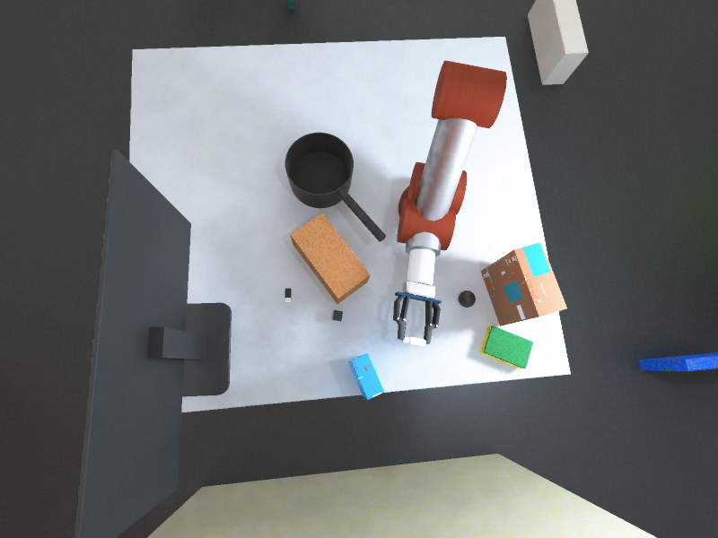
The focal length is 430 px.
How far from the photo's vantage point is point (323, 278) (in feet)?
3.27

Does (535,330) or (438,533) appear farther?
(535,330)

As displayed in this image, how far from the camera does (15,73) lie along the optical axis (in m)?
1.87

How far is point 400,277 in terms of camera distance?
3.621 feet

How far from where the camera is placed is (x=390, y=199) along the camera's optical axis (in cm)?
115.0

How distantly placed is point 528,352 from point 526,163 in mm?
527

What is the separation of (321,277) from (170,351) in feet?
1.19

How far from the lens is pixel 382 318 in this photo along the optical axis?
1.08m

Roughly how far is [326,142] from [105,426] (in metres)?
0.80

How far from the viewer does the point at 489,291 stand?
109.8cm

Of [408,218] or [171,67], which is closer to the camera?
[408,218]

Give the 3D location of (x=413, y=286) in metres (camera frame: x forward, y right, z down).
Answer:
(0.954, 0.121, 0.039)

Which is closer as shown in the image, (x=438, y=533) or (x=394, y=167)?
(x=438, y=533)

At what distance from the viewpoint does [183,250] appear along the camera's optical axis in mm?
957

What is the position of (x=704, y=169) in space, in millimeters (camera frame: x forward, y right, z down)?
(1968, 1596, -457)

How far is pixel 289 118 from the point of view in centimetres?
118.6

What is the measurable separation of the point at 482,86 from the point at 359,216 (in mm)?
388
